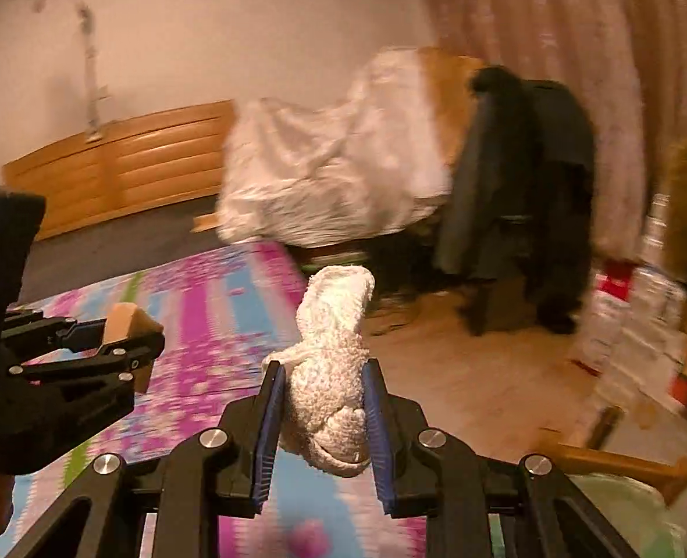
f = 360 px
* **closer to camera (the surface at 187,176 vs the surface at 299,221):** The surface at 299,221
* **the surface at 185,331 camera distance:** 657 millimeters
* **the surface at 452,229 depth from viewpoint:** 1168 millimeters
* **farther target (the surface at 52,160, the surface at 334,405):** The surface at 52,160
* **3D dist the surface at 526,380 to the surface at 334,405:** 1284 millimeters
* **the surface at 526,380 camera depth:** 1156 millimeters
